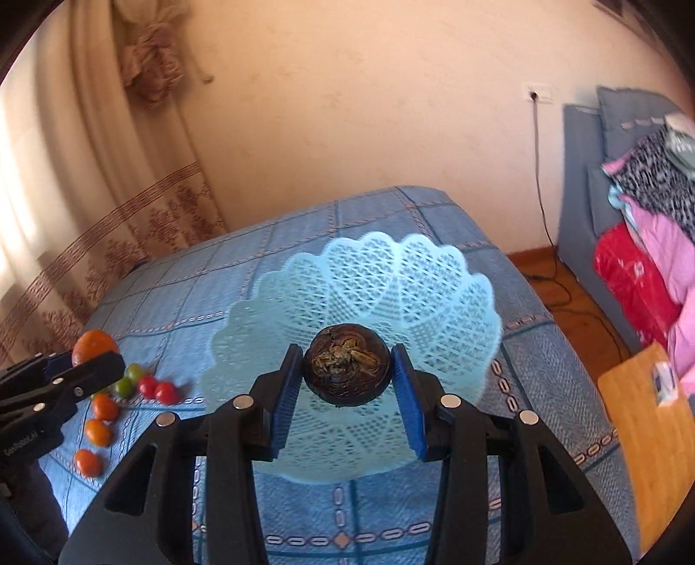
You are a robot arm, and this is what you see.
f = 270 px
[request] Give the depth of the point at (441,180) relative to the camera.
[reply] I'd say 1.037 meters.
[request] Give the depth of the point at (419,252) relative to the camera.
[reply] I'd say 0.219 meters.
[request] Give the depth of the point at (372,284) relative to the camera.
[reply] I'd say 0.252 meters.
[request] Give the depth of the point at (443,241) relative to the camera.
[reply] I'd say 0.308 meters.
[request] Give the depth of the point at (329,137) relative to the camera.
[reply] I'd say 0.948 meters.
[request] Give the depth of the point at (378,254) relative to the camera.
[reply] I'd say 0.248 meters.
